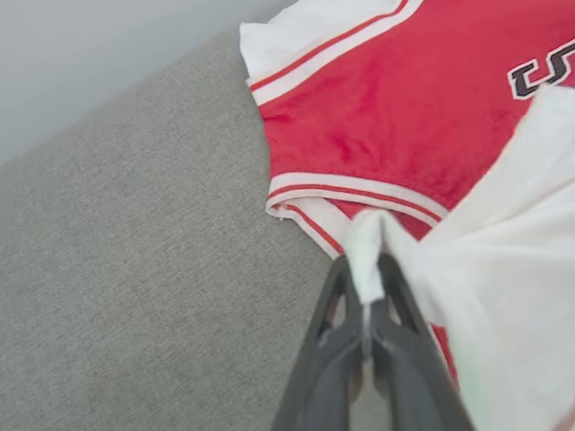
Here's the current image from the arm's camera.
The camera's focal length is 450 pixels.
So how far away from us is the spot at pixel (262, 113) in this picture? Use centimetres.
30.0 centimetres
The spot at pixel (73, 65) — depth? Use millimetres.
445 millimetres
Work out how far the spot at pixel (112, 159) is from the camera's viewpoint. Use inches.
14.0 inches
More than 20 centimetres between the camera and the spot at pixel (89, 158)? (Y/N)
Y
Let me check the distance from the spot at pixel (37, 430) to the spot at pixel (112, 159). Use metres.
0.182 metres
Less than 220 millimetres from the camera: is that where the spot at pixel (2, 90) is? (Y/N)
N
